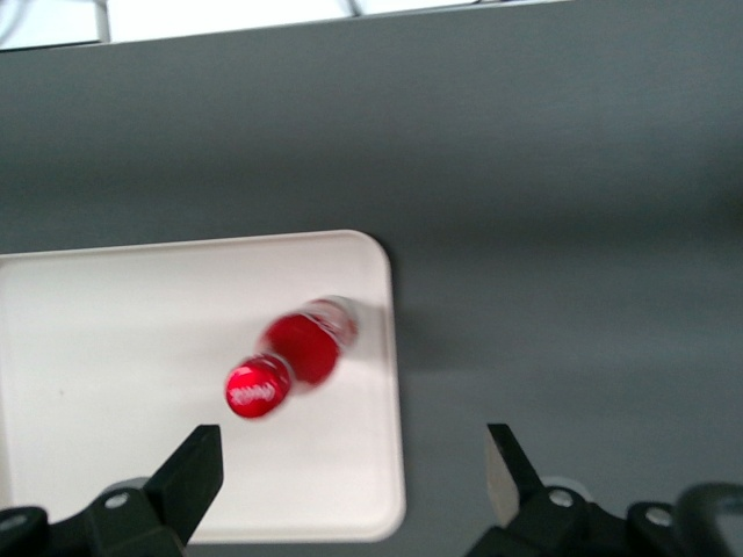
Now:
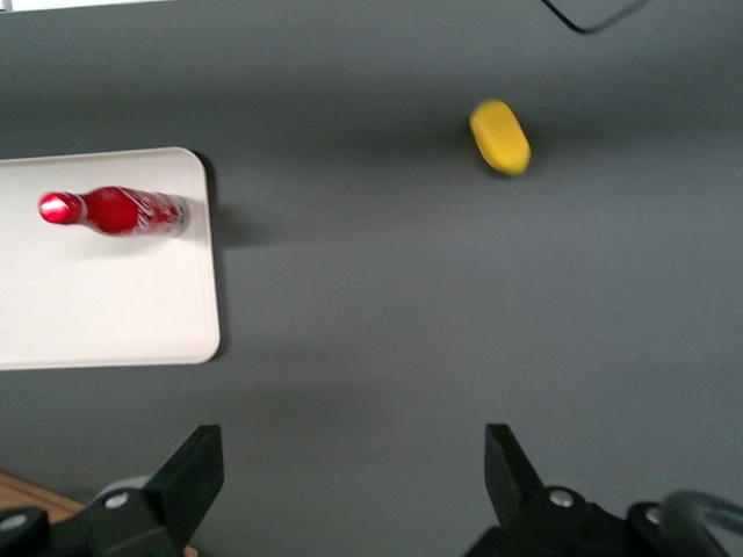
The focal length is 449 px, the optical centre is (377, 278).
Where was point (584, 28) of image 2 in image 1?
out of view
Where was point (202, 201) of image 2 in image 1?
[382, 305]
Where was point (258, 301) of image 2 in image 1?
[458, 448]
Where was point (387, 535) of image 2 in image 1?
out of view
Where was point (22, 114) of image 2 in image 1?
[121, 181]
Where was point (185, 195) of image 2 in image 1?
[353, 296]
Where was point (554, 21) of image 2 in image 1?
out of view
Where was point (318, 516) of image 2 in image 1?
out of view
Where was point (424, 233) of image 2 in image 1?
[710, 353]
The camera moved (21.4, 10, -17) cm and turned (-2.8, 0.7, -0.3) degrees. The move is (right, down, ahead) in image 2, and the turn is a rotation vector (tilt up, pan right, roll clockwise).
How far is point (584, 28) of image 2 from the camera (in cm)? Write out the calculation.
In image 1: out of view, so can't triangulate
Depth by eye ≈ 51.1 cm
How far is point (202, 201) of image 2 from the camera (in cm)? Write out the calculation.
In image 1: (382, 305)
Lens distortion: small
With the camera's turn undone = (382, 305) rotated by (2.8, -0.7, 0.3) degrees = (376, 283)
Parallax in x = 376 - 202 = 174 px
Pixels from centre = 376 - 377 = -1 px
Depth = (focal length * move right - pixels from centre * move ahead) / parallax = (449 * 21.4 - (-1) * (-17)) / 174 = (9608.6 - 17) / 174 = 9591.6 / 174 = 55.1 cm
